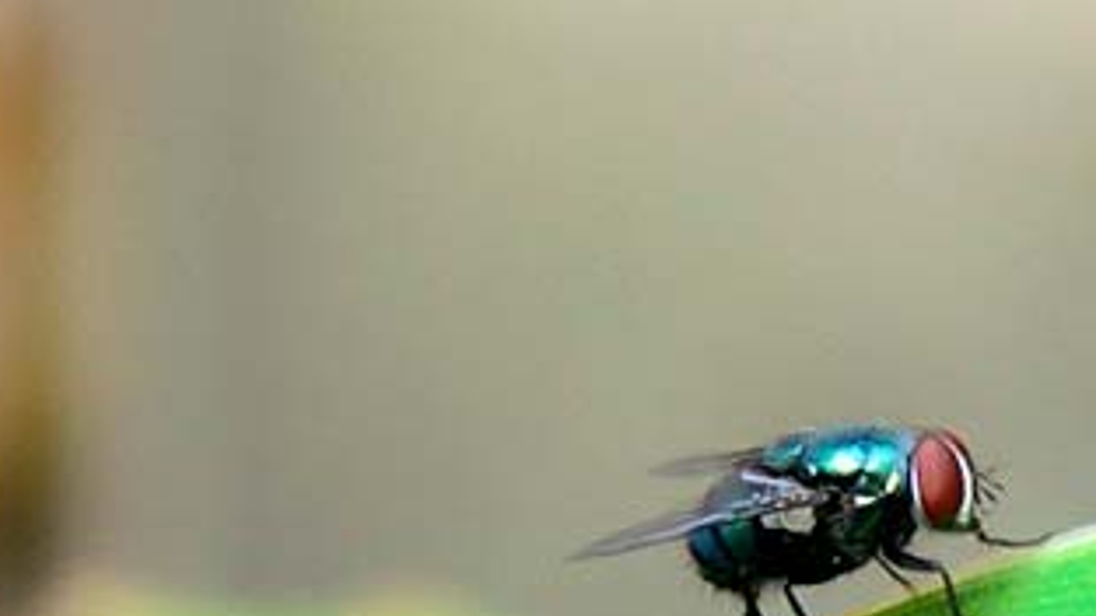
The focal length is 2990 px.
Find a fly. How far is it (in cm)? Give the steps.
Position in the image: (824, 523)
Edge pixels: (579, 554), (999, 491)
Apparent span = √((999 − 579)² + (554 − 491)²) = 425 px
Real span ≈ 1.0 cm
Distance from the camera = focal length × real span ÷ apparent span = 2990 × 1.0 ÷ 425 = 7.0 cm
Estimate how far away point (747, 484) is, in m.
0.075
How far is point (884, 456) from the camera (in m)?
0.074
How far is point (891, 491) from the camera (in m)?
0.073
